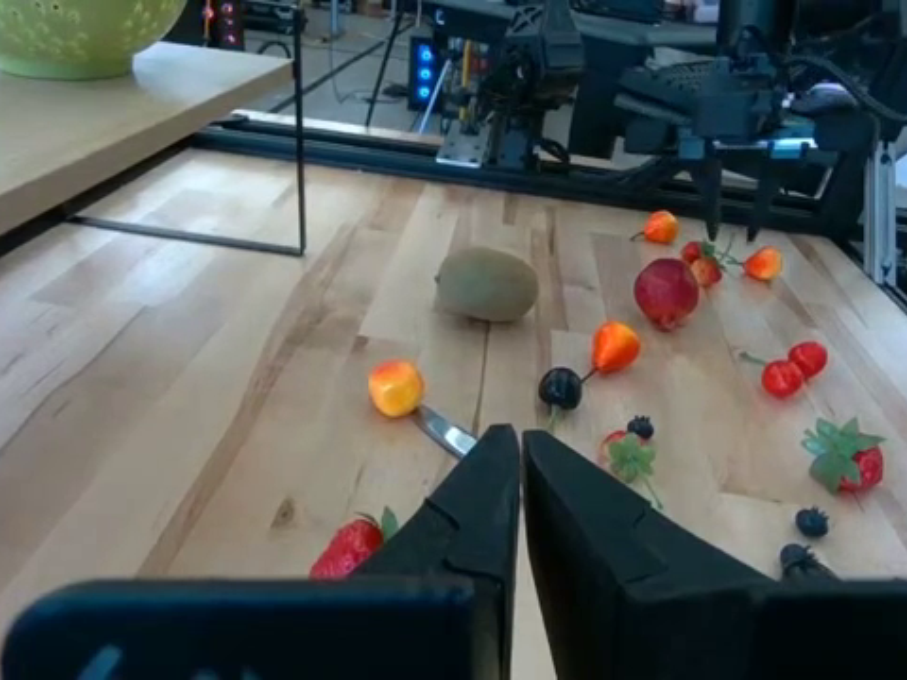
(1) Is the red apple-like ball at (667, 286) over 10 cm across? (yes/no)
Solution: No
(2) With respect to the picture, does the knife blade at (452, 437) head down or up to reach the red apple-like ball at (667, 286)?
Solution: Up
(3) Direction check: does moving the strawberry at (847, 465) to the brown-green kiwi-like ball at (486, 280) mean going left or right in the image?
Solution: Left
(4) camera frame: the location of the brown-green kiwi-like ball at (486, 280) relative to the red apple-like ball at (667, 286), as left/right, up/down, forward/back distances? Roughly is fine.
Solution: Left 13 cm; up 0 cm; back 3 cm
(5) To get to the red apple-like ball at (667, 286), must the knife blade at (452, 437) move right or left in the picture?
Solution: Right
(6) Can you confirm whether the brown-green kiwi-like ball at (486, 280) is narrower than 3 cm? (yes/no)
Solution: No
